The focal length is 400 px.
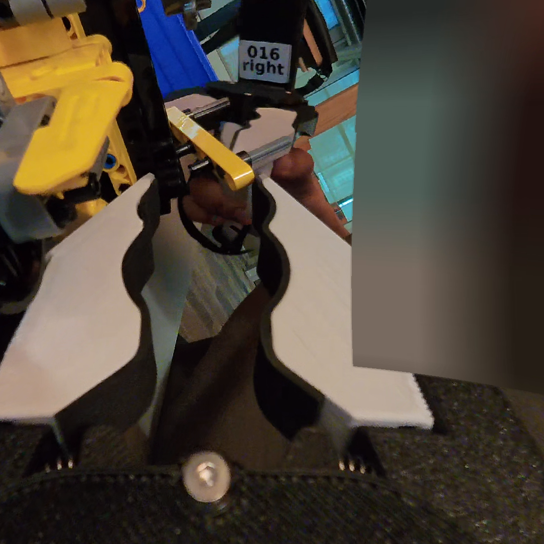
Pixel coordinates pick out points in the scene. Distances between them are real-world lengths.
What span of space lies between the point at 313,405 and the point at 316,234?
0.046 m

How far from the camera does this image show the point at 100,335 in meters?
0.074

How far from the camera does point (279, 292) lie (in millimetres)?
90

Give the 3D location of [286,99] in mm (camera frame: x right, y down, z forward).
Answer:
(8, -117, 264)

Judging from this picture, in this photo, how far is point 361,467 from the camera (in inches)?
2.78

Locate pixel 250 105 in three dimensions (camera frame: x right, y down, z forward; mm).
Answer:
(-16, -114, 262)

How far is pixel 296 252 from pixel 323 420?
0.133 ft

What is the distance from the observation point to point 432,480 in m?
0.063

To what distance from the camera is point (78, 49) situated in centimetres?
10.5

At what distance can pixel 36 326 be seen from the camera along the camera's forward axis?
0.074 meters

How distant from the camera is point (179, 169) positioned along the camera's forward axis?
150mm

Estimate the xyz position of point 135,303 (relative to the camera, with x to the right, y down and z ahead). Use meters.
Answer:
(-0.029, 0.006, 0.082)

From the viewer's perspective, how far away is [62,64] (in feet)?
0.308

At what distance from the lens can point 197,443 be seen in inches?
9.36
